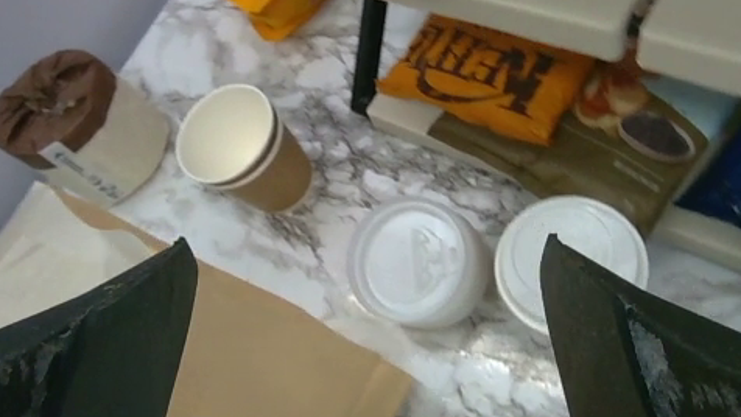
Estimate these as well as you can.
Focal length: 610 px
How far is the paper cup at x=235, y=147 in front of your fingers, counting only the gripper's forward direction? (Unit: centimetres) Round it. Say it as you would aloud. Twenty-five centimetres
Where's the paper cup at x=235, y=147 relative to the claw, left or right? Left
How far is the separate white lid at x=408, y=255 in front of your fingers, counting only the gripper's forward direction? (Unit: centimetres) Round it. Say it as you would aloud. Seventeen centimetres
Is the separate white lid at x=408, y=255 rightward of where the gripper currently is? Yes
